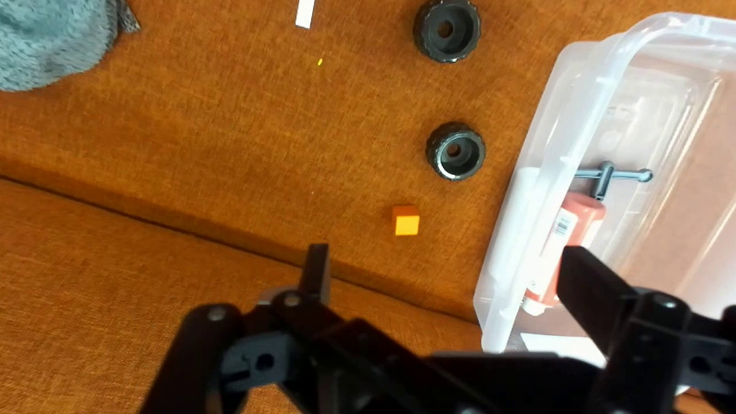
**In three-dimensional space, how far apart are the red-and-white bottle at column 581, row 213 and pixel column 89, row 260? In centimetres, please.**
Approximately 49.1 cm.

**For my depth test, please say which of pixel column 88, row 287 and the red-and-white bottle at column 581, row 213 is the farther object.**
The red-and-white bottle at column 581, row 213.

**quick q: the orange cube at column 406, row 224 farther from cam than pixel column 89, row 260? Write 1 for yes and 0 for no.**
1

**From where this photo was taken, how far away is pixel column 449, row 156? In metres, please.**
Approximately 0.464 m.

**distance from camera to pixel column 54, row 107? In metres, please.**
Approximately 0.402 m.

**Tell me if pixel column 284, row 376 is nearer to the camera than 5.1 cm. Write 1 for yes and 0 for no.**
0

